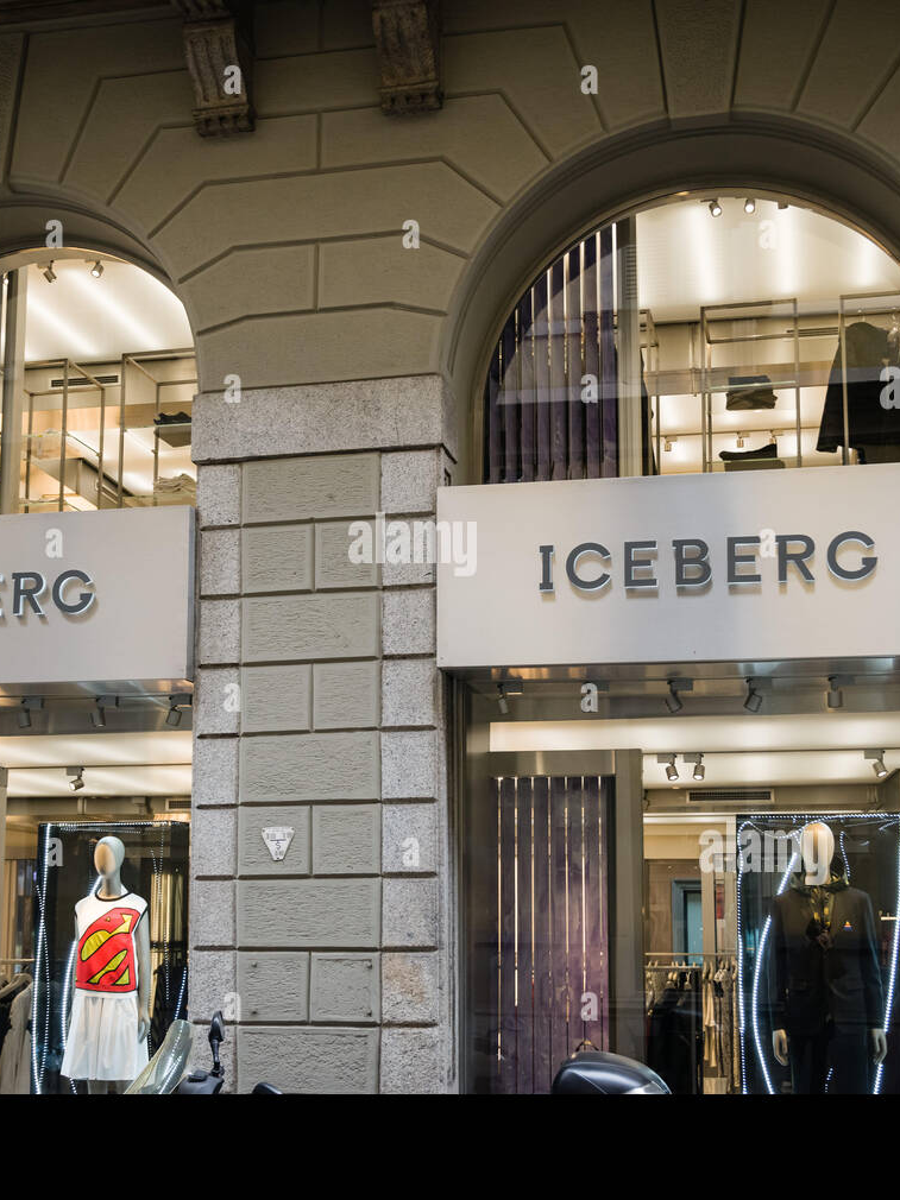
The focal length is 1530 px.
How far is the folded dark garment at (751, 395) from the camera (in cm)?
1012.5
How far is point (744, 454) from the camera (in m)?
10.008
